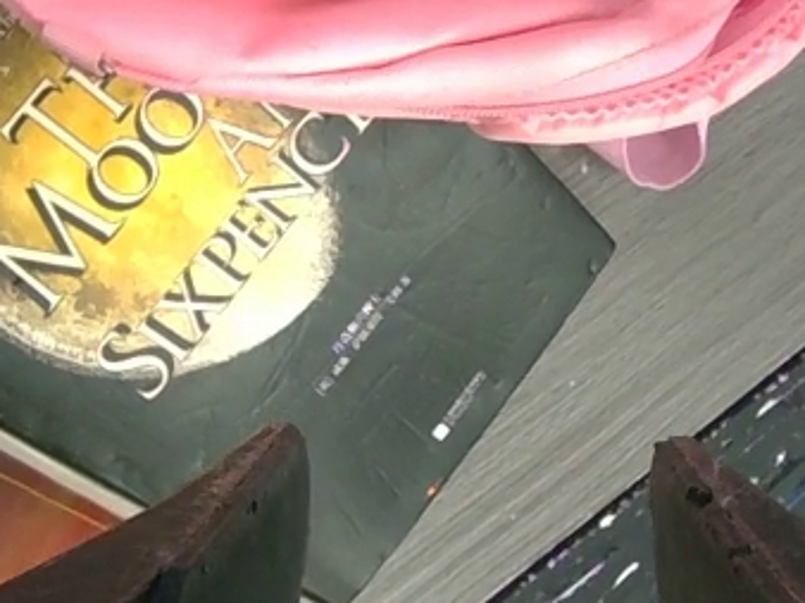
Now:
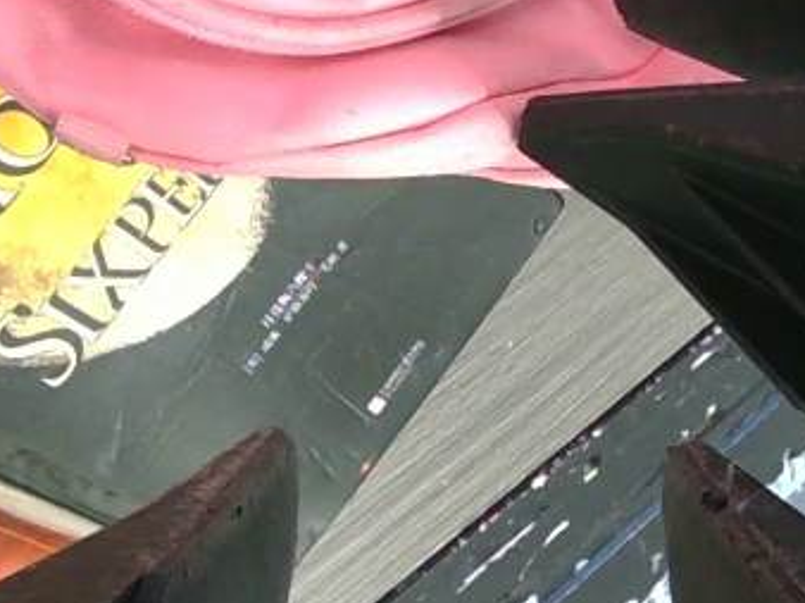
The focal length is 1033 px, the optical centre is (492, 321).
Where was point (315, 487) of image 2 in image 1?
[383, 506]
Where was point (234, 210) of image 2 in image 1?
[307, 245]
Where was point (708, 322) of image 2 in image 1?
[773, 365]
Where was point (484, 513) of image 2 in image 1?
[552, 549]
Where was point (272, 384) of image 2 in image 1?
[343, 406]
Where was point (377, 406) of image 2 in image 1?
[441, 433]
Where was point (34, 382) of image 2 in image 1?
[131, 394]
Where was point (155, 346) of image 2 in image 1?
[237, 365]
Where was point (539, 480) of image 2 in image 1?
[606, 519]
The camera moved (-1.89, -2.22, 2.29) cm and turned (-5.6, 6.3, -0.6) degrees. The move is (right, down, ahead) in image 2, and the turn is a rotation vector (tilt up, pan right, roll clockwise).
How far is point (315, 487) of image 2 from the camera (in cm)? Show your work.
Match in image 1: (383, 506)
Lens distortion: small
Corrected for the turn = (383, 506) rotated by (5.6, -6.3, 0.6) degrees = (267, 404)
Parallax in y = 404 − 487 = -83 px
Pixels from centre = 404 − 321 = 83 px
Depth = (focal length × move down − pixels from centre × move ahead) ÷ parallax = (1033 × (-2.22) − 83 × 2.29) ÷ (-83) = (-2293.26 − 190.07) ÷ (-83) = -2483.33 ÷ (-83) = 29.9 cm
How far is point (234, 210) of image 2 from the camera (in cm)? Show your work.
Match in image 1: (307, 245)
Lens distortion: small
Corrected for the turn = (307, 245) rotated by (5.6, -6.3, 0.6) degrees = (185, 136)
Parallax in y = 136 − 210 = -74 px
Pixels from centre = 136 − 321 = -185 px
Depth = (focal length × move down − pixels from centre × move ahead) ÷ parallax = (1033 × (-2.22) − (-185) × 2.29) ÷ (-74) = (-2293.26 − (-423.65)) ÷ (-74) = -1869.61 ÷ (-74) = 25.3 cm
